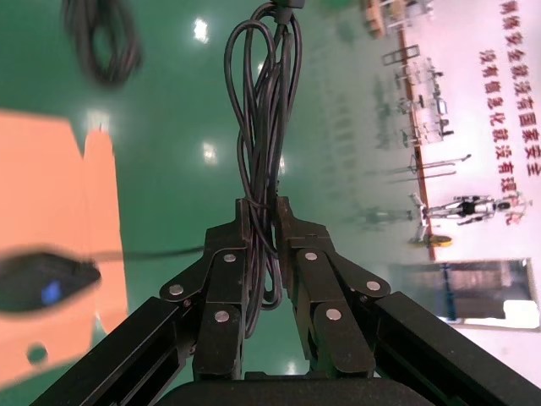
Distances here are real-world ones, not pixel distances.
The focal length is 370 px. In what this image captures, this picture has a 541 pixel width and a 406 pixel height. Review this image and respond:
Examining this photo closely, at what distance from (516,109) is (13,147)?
4931 mm

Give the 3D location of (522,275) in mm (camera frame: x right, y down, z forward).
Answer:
(2797, 809, 4315)

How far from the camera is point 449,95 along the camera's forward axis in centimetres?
447.1

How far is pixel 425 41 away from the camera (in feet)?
14.783

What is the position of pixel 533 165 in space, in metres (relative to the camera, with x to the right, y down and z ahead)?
(2.834, -0.405, 4.214)

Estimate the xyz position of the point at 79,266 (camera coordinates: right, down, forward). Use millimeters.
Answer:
(-254, 85, 467)

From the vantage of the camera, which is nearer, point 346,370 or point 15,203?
point 346,370

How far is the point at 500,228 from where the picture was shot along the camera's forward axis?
4376 mm

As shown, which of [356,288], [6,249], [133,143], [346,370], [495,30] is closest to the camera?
[346,370]

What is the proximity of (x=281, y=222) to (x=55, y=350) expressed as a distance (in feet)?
1.407

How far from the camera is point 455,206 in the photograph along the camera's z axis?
4.539m

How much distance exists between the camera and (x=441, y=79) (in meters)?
4.487

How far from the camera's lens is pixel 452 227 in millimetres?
4563

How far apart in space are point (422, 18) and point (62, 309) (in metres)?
5.092

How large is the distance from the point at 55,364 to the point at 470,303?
4.969 meters

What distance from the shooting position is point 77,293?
460 millimetres

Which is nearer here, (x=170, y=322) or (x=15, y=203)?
(x=170, y=322)

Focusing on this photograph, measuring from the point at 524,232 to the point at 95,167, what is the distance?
15.953ft

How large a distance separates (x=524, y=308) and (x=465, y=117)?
2.244 m

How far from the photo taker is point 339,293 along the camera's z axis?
0.321 feet

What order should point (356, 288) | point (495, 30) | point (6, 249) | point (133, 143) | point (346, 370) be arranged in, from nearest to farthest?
point (346, 370), point (356, 288), point (6, 249), point (133, 143), point (495, 30)

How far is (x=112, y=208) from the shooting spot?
52.9 centimetres
